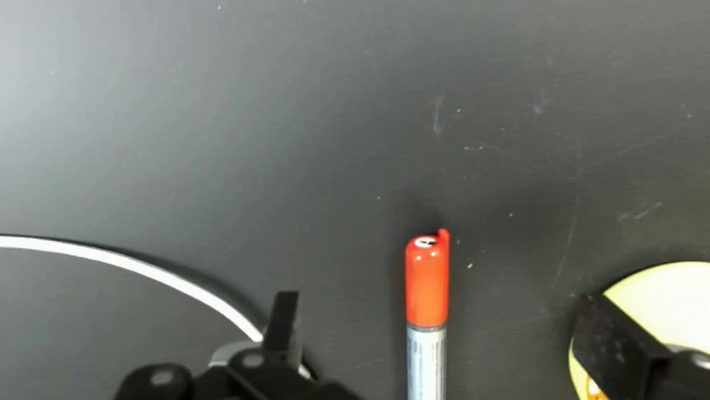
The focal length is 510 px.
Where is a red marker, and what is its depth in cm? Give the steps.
Position in the image: (428, 246)
Opposite edges: (407, 328), (445, 328)
Size in the image = 445 - 407 = 38 px
Physical size ≈ 1.7 cm
Depth = focal length · physical size / size in the image = 510 · 1.7 / 38 = 22.8 cm
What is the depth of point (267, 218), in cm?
22.3
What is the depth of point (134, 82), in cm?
20.0
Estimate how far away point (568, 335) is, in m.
0.239
